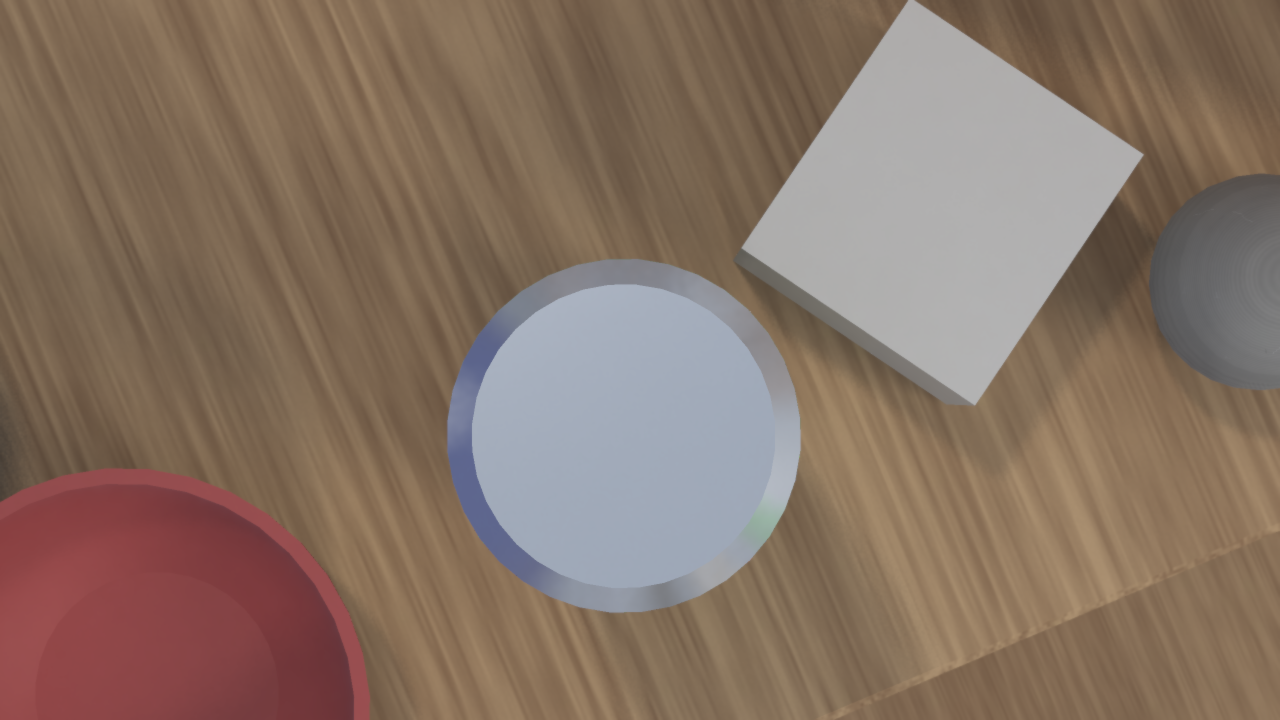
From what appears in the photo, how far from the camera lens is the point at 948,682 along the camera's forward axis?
1123 millimetres

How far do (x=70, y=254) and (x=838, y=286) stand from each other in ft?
0.529

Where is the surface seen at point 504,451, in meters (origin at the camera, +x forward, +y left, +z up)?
(0.332, 0.020, -0.014)

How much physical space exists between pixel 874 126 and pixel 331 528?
0.140 m

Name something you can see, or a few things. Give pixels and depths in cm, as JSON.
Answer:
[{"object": "block", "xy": [938, 207], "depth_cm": 42.7}]

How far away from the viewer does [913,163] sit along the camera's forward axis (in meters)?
0.427

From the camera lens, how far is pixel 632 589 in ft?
1.089

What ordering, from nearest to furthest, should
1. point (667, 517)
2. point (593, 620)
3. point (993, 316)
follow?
point (667, 517)
point (993, 316)
point (593, 620)

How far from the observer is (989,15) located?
467mm

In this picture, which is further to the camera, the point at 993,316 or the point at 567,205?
the point at 567,205

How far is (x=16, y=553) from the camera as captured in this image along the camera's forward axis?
0.448 metres

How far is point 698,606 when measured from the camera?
0.465 metres

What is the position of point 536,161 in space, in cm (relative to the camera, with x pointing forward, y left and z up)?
(46.7, 2.2, 4.1)

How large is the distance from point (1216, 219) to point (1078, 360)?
4.8 centimetres

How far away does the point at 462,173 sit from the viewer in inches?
18.37

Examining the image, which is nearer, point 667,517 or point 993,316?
point 667,517

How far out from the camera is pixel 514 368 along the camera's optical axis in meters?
0.332

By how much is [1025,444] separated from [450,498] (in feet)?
0.393
